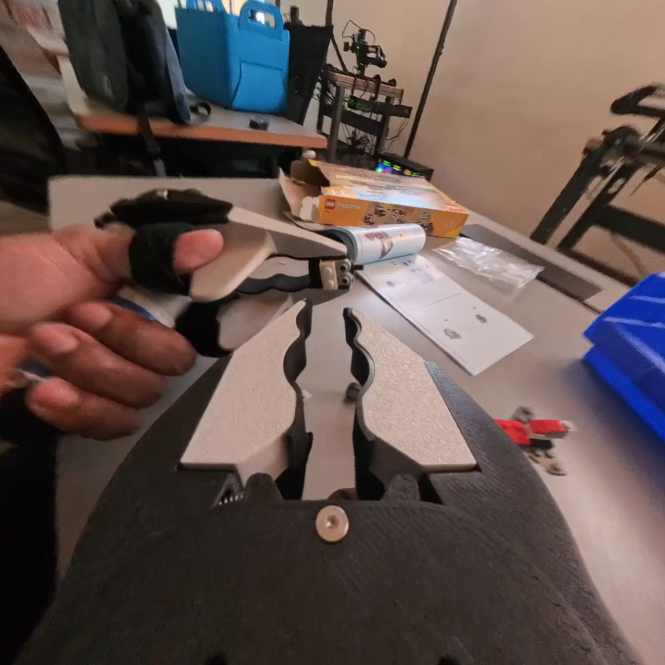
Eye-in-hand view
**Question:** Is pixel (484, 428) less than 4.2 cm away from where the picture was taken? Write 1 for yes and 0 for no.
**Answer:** 0

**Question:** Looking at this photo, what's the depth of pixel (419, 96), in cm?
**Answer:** 267.8 cm.

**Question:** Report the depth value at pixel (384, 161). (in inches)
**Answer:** 97.0 in.

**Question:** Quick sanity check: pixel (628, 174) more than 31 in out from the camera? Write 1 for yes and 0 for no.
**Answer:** 1

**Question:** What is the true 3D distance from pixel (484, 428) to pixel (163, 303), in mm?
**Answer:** 158 mm.

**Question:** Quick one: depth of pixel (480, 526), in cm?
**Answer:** 5.1 cm.

